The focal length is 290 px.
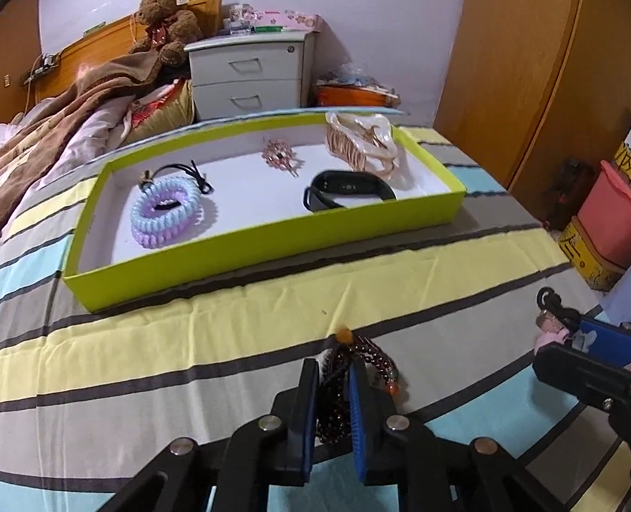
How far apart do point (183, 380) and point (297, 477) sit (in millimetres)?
88

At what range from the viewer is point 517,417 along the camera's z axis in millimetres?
110

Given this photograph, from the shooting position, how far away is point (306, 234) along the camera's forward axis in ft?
0.549

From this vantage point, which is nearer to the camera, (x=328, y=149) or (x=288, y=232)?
(x=288, y=232)

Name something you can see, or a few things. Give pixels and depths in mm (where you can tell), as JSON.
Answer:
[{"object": "green tray", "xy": [266, 237], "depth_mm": 157}, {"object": "bead bracelet", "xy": [374, 352]}, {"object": "striped bed", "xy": [158, 345], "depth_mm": 134}]

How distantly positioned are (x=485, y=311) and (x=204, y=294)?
172 millimetres

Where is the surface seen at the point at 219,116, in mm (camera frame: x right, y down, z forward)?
(-349, -514, 924)

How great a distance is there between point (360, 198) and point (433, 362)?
135mm

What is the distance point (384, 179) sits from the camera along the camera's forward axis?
0.244 m

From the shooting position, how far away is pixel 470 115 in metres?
0.859

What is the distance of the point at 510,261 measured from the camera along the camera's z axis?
0.621ft

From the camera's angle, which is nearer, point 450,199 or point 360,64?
point 450,199

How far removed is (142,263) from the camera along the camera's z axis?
13.5cm

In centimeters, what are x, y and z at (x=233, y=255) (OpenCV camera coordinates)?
(-4.6, -0.1, 15.8)

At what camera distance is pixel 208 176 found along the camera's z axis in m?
0.237

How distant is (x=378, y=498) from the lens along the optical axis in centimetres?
8.9

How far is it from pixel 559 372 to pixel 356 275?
0.123 metres

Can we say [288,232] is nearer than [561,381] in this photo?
No
